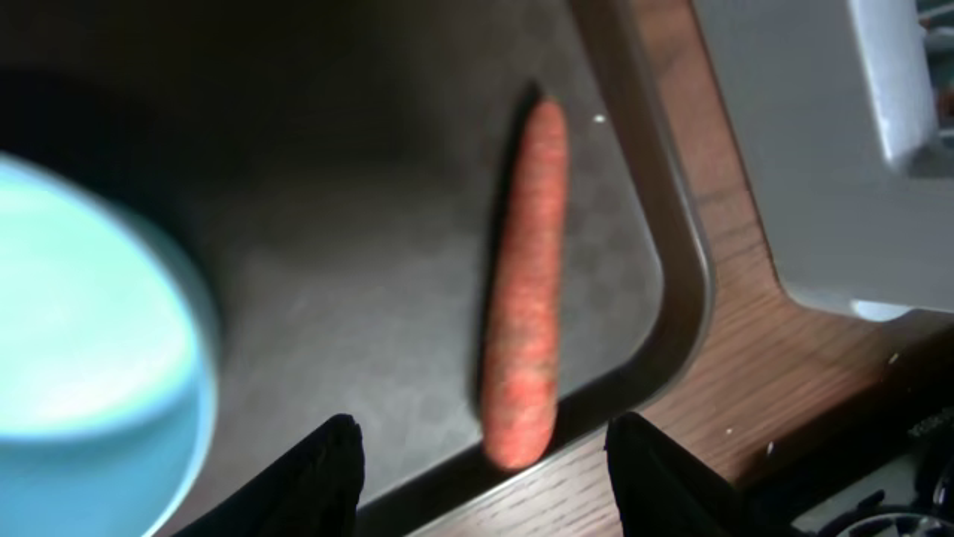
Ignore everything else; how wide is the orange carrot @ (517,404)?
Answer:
approximately 2.2 cm
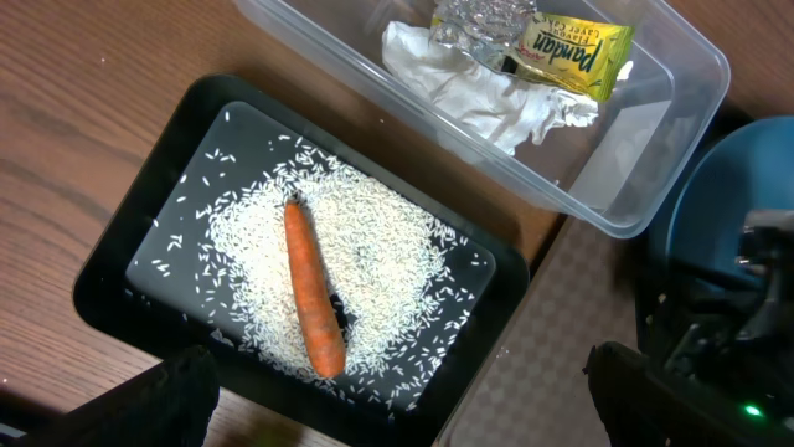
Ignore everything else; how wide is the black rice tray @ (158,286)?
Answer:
approximately 19.2 cm
